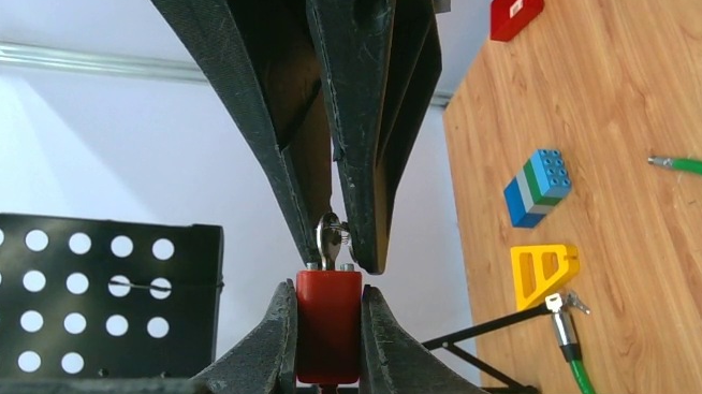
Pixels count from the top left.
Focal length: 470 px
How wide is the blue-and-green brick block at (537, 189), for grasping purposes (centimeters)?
6.7
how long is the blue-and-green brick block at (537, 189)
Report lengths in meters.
0.103
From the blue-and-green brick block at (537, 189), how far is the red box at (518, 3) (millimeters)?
294
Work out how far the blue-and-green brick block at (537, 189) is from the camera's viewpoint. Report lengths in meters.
0.604
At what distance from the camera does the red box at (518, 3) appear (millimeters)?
681
